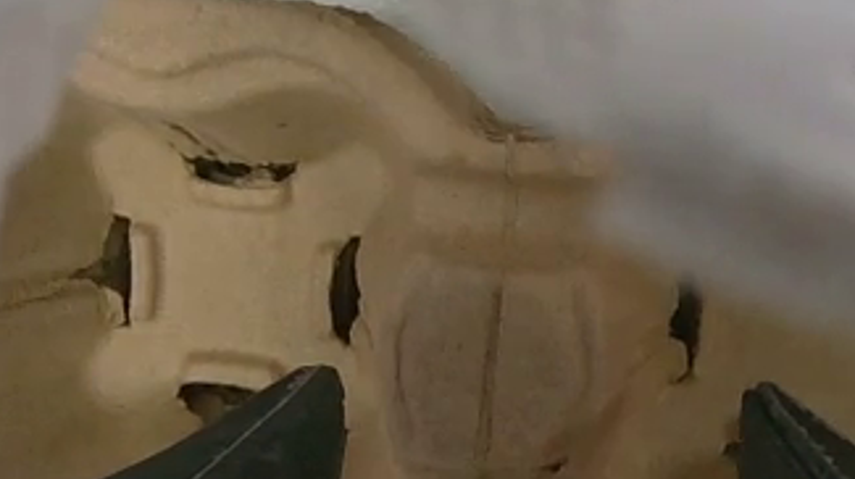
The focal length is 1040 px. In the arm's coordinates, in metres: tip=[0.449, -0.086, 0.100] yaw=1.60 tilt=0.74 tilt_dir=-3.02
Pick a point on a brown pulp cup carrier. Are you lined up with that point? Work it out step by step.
Brown pulp cup carrier: at (269, 190)
Going straight down, the gripper lands at: (544, 384)
Offset right in the picture ~ -0.056 m
Offset up in the picture ~ 0.027 m
Picture right, in the arm's axes = (cos(yaw), sin(yaw)) = (cos(1.60), sin(1.60)) = (-0.029, 1.000)
Picture up, in the arm's axes = (-sin(yaw), cos(yaw)) = (-1.000, -0.029)
Move = offset right * picture right + offset up * picture up = -0.056 * (-0.029, 1.000) + 0.027 * (-1.000, -0.029) = (-0.025, -0.057) m
Goal = tip + move = (0.449, -0.086) + (-0.025, -0.057) = (0.424, -0.143) m
Distance to move = sqrt((-0.025)**2 + (-0.057)**2) = 0.062 m
Lined up (within 0.02 m)? 0.062 >= 0.02, so no
